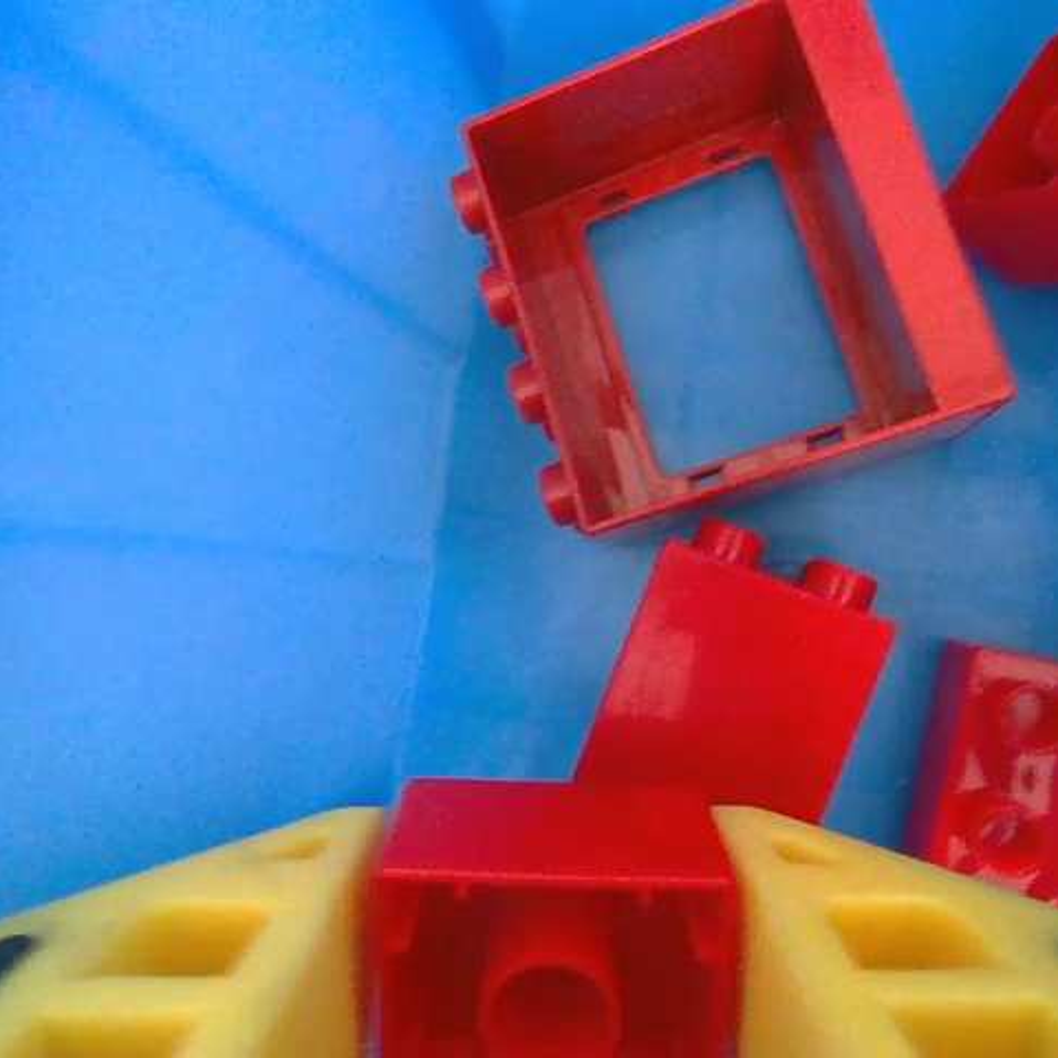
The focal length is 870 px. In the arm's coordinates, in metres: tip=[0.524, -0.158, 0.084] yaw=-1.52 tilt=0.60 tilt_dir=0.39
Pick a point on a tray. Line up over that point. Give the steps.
Tray: pixel (106, 441)
Spot straight below the gripper: (547, 855)
Offset right in the image ≈ -0.038 m
Offset up in the image ≈ 0.042 m
Image right, in the arm's axes = (cos(yaw), sin(yaw)) = (cos(-1.52), sin(-1.52)) = (0.051, -0.999)
Image up, in the arm's axes = (-sin(yaw), cos(yaw)) = (0.999, 0.051)
Move = offset right · image right + offset up · image up = -0.038 · (0.051, -0.999) + 0.042 · (0.999, 0.051) = (0.040, 0.040) m
Target = tip + move = (0.524, -0.158) + (0.040, 0.040) = (0.564, -0.118) m
Length of the move = √(0.040² + 0.040²) = 0.057 m
Lined up already (within 0.02 m)? 0.057 ≥ 0.02, so no
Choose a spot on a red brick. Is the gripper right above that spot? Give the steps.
Red brick: pixel (554, 981)
Spot straight below the gripper: (547, 855)
Offset right in the image ≈ 0.005 m
Offset up in the image ≈ -0.007 m
Image right, in the arm's axes = (cos(yaw), sin(yaw)) = (cos(-1.52), sin(-1.52)) = (0.051, -0.999)
Image up, in the arm's axes = (-sin(yaw), cos(yaw)) = (0.999, 0.051)
Move = offset right · image right + offset up · image up = 0.005 · (0.051, -0.999) + (-0.007) · (0.999, 0.051) = (-0.007, -0.005) m
Target = tip + move = (0.524, -0.158) + (-0.007, -0.005) = (0.517, -0.163) m
Length of the move = √((-0.007)² + (-0.005)²) = 0.009 m
Lined up (within 0.02 m)? 0.009 < 0.02, so yes
